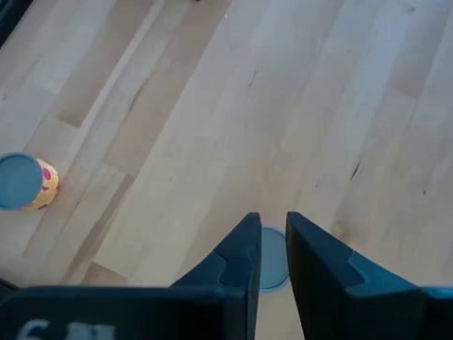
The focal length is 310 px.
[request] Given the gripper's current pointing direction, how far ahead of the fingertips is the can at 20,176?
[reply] 8 inches.
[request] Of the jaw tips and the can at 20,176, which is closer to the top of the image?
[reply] The can at 20,176.
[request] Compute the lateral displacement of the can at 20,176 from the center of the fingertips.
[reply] 10 inches to the left.
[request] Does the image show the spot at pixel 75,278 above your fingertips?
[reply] No.
